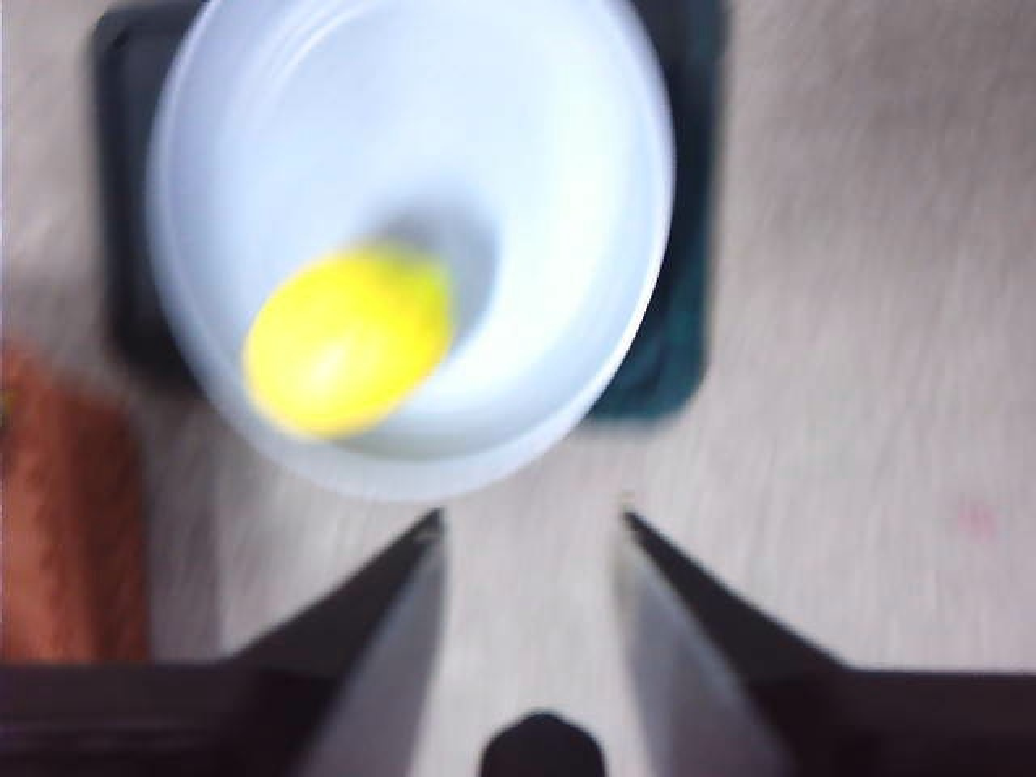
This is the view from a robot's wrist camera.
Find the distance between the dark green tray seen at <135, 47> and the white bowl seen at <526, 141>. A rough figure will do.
Roughly 19 cm
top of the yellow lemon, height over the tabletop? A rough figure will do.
Roughly 6 cm
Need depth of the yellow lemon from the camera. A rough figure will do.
Roughly 22 cm
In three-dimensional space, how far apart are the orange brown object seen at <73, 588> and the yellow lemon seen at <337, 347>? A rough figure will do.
Roughly 16 cm
